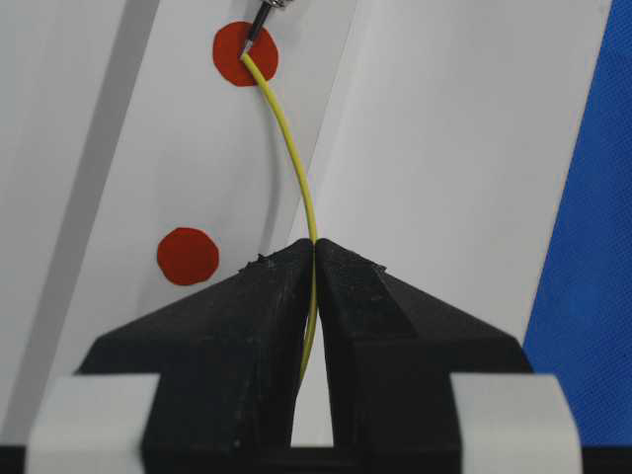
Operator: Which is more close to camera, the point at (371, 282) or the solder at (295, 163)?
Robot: The point at (371, 282) is closest.
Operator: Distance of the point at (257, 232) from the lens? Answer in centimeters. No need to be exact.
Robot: That's 17 cm.
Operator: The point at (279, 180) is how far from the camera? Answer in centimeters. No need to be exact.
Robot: That's 17 cm.
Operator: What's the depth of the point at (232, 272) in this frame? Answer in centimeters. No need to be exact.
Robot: The camera is 17 cm from the point at (232, 272).
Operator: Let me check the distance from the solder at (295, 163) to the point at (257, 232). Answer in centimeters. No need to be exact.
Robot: Close to 2 cm.
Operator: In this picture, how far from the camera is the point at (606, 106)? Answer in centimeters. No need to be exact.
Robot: Maybe 21 cm.
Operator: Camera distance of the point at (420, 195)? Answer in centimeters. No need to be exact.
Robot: Somewhere near 20 cm.
